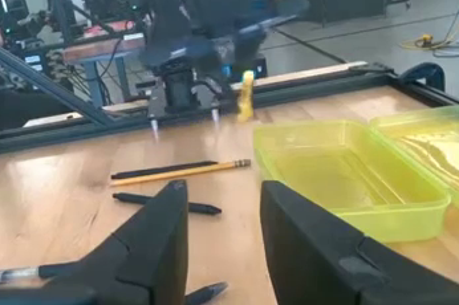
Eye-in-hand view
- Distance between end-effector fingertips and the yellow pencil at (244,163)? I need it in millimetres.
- 447 mm
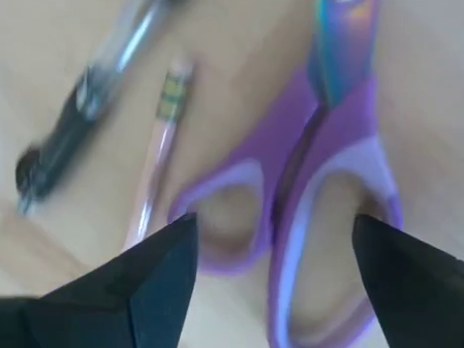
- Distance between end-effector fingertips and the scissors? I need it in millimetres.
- 46 mm
